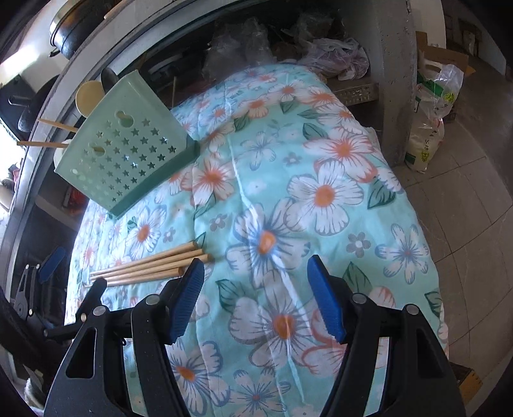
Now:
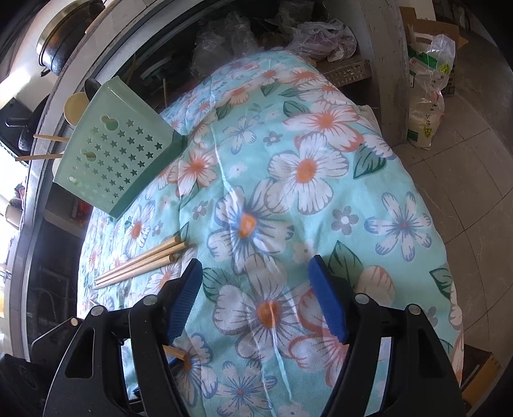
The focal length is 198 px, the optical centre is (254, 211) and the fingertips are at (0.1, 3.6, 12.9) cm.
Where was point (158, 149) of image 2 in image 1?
[171, 153]
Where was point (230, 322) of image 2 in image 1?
[247, 332]
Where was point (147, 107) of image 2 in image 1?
[164, 107]
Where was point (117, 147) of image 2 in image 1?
[128, 145]
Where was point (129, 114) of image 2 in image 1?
[146, 113]
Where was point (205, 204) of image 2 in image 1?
[224, 217]
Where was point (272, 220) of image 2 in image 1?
[290, 237]
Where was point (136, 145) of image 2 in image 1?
[149, 146]
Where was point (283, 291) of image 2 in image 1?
[297, 306]
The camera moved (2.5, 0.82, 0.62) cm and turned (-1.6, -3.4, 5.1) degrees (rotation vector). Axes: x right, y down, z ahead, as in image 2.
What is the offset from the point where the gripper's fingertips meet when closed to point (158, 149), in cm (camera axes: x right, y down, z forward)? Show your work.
Match in image 1: (171, 153)
Lens distortion: too large to triangulate
Estimated depth ≈ 21.7 cm
Right of the camera ≈ -11.9 cm
Down from the camera ≈ -7.8 cm
Offset = (right, down, depth) − fingertips = (-11.9, -7.8, 21.7) − (0.1, 3.6, 12.9) = (-12.0, -11.4, 8.8) cm
Would the fingertips close on that exact spot? no
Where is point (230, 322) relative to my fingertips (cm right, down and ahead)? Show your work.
Match in image 1: (247, 332)
Lens distortion: too large to triangulate
Estimated depth ≈ 11.3 cm
Right of the camera ≈ -1.5 cm
Down from the camera ≈ 7.1 cm
Offset = (right, down, depth) − fingertips = (-1.5, 7.1, 11.3) − (0.1, 3.6, 12.9) = (-1.6, 3.5, -1.6) cm
Would the fingertips close on that exact spot? no
